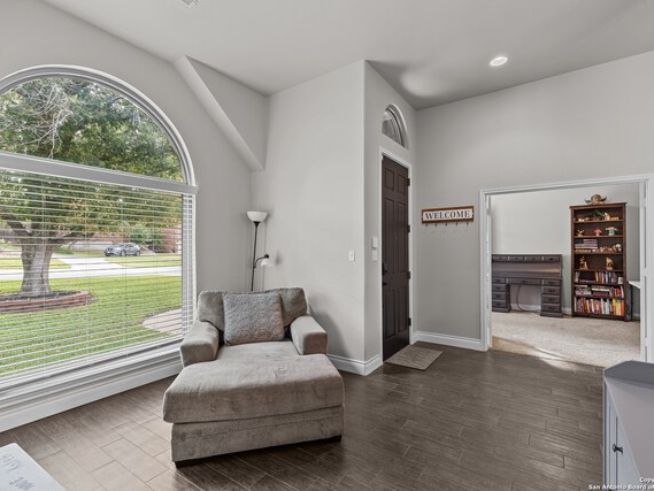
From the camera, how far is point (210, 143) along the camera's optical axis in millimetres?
3610

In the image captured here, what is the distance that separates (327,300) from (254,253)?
3.73 feet

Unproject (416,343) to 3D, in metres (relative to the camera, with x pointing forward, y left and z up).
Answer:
(4.34, -1.16, -1.27)

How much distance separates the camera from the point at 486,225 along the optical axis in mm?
4047

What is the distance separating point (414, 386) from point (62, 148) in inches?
140

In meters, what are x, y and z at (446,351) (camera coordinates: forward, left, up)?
(4.00, -1.43, -1.27)

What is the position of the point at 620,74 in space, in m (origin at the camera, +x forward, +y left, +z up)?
(3.34, -2.90, 1.69)

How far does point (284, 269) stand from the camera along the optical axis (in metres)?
3.84

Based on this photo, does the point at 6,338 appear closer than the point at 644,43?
Yes

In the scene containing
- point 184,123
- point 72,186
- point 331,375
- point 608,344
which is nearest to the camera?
point 331,375

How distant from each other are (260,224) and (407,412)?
2568 mm

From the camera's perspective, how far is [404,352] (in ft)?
12.9

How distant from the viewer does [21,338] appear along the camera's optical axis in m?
2.35

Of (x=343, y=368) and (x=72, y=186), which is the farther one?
(x=343, y=368)

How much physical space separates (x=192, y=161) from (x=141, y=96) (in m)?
0.71

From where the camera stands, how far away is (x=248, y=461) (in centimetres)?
194

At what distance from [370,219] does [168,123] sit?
2232mm

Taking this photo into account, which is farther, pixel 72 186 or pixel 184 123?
pixel 184 123

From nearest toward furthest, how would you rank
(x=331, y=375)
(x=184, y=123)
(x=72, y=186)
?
(x=331, y=375) < (x=72, y=186) < (x=184, y=123)

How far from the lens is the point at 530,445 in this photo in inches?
83.4

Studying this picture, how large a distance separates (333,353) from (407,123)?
9.64 feet

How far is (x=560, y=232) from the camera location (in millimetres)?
6398

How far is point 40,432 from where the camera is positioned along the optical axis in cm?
221
